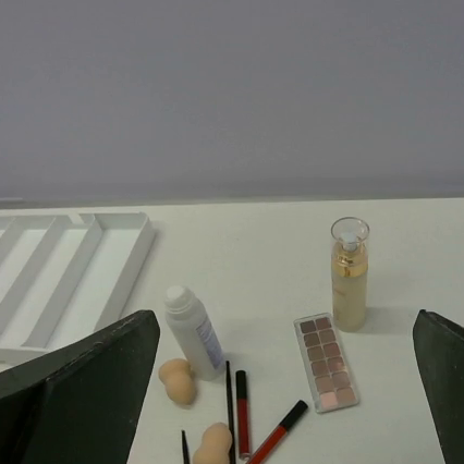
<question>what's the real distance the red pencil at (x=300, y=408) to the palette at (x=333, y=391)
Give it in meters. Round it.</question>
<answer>0.05 m</answer>
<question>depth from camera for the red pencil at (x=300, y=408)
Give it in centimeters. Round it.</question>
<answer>49 cm</answer>
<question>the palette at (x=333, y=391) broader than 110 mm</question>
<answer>no</answer>
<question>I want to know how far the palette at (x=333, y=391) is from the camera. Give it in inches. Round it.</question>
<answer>20 in</answer>
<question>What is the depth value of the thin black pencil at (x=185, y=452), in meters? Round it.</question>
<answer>0.47 m</answer>
